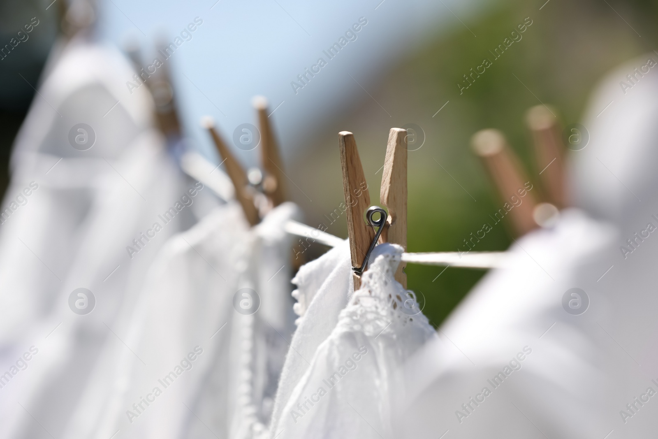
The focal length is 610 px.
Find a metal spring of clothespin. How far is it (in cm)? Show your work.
Pixel: (376, 235)
Edges: (360, 275), (380, 207)
Size in the image = sqrt((380 - 360)^2 + (275 - 207)^2) = 71 px
Real size ≈ 2.8 cm
Depth = focal length * real size / size in the image = 610 * 2.8 / 71 = 24.1 cm
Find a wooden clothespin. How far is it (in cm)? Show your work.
Pixel: (363, 198)
Edges: (357, 289), (392, 128)
Size in the image = sqrt((392 - 357)^2 + (289 - 128)^2) = 165 px
Real size ≈ 6.4 cm
Depth = focal length * real size / size in the image = 610 * 6.4 / 165 = 23.7 cm
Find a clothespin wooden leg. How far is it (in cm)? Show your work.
Pixel: (355, 202)
Edges: (347, 131), (359, 286)
Size in the image = sqrt((359 - 347)^2 + (286 - 131)^2) = 155 px
Real size ≈ 5.9 cm
Depth = focal length * real size / size in the image = 610 * 5.9 / 155 = 23.2 cm
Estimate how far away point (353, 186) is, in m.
0.229
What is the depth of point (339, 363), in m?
0.242
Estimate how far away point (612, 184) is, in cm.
31.3
